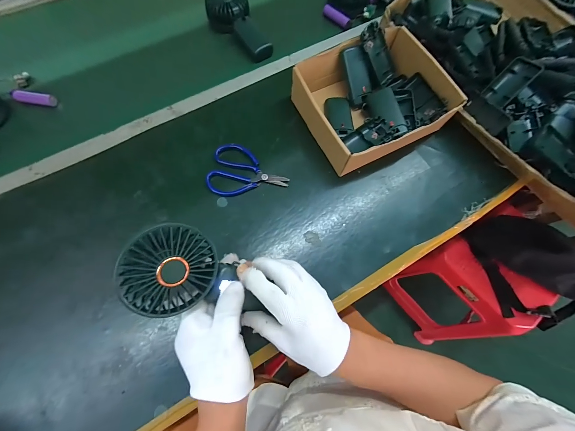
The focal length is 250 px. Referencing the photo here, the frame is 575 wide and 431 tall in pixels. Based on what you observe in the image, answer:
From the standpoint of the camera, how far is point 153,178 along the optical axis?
0.401 m

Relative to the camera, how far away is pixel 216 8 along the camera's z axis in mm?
486

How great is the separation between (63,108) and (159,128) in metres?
0.198

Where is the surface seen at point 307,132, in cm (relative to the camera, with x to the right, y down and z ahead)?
(3.5, -14.4, 43.0)

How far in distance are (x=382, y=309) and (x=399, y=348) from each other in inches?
26.45

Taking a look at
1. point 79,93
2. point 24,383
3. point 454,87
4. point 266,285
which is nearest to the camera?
point 266,285

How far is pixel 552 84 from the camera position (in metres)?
0.399

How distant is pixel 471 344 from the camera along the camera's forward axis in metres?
1.164

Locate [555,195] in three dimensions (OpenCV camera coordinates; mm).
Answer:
(396, -30, 367)

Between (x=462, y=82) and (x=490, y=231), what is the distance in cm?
40.2

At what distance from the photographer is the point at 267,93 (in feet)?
1.472

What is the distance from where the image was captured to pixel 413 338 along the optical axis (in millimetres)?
956

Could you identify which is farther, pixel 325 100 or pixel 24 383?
pixel 325 100

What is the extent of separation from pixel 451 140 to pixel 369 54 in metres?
0.202

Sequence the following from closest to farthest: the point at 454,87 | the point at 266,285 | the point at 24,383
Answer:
the point at 266,285
the point at 24,383
the point at 454,87

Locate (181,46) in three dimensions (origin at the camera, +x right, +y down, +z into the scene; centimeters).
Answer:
(-21.2, -33.8, 49.7)

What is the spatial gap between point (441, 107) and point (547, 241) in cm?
49.3

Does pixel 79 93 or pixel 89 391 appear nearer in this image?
pixel 89 391

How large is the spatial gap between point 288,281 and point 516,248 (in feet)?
2.186

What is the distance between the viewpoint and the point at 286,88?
1.476ft

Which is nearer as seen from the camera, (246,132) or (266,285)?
(266,285)

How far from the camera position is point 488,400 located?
0.872 feet

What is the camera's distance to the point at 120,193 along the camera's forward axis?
39.1cm
